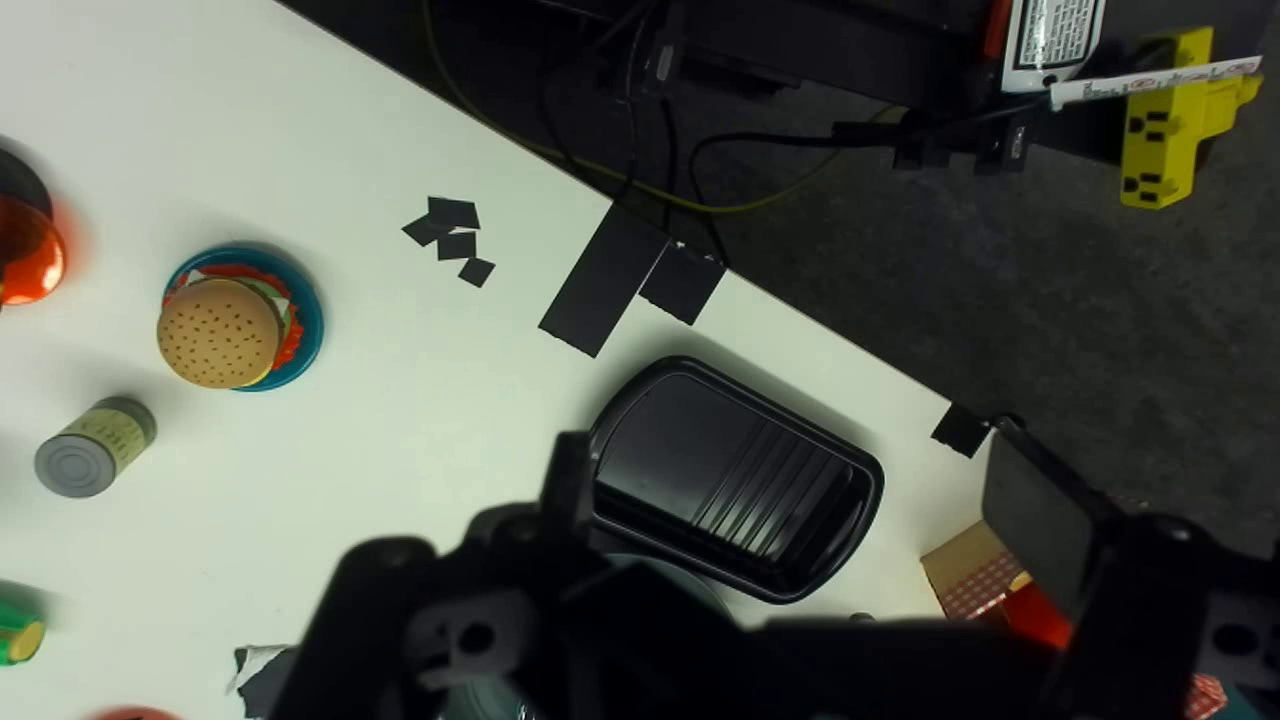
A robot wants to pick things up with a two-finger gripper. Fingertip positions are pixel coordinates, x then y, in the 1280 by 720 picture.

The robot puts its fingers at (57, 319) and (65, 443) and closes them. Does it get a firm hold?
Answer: No

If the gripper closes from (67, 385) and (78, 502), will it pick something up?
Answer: Yes

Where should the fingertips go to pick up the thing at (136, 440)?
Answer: [[55, 412], [141, 480]]

